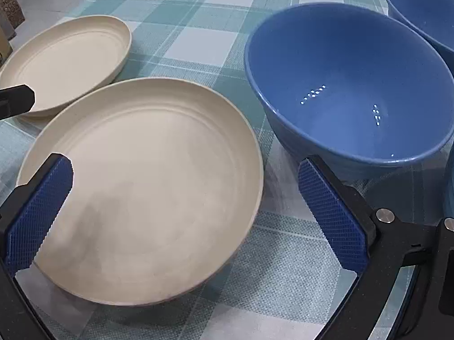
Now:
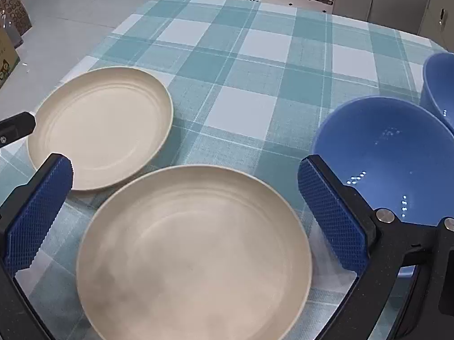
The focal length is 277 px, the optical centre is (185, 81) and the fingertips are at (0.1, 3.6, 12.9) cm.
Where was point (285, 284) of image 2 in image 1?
[236, 200]
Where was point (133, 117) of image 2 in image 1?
[97, 56]
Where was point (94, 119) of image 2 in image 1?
[62, 61]
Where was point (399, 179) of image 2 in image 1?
[371, 89]
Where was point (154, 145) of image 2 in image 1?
[110, 75]
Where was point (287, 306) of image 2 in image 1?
[236, 224]
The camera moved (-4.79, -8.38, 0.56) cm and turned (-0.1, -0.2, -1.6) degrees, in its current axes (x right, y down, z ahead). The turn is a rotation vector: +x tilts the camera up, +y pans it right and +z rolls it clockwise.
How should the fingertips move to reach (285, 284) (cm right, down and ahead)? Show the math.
In image 1: (236, 200)
Lens distortion: too large to triangulate
Depth by eye ≈ 17.0 cm
Right of the camera ≈ 8.3 cm
Down from the camera ≈ 16.8 cm
Offset = (right, down, depth) − fingertips = (8.3, 16.8, 17.0) − (0.1, 3.6, 12.9) = (8.2, 13.2, 4.1) cm
Would closing now pinch that exact spot? no
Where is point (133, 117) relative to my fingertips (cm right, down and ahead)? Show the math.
In image 1: (97, 56)
Lens distortion: small
Corrected for the turn = (97, 56) rotated by (0.1, 0.2, 1.6) degrees = (99, 53)
Shift in y = 53 − 117 = -64 px
Pixels from centre = 53 − 81 = -28 px
Depth = (focal length × move down − pixels from centre × move ahead) / shift = (277 × (-8.38) − (-28) × 0.56) / (-64) = (-2321.26 − (-15.68)) / (-64) = -2305.58 / (-64) = 36.0 cm
Right of the camera ≈ -6.9 cm
Down from the camera ≈ 4.8 cm
Offset = (right, down, depth) − fingertips = (-6.9, 4.8, 36.0) − (0.1, 3.6, 12.9) = (-7.0, 1.2, 23.1) cm
Would closing now pinch that exact spot? no
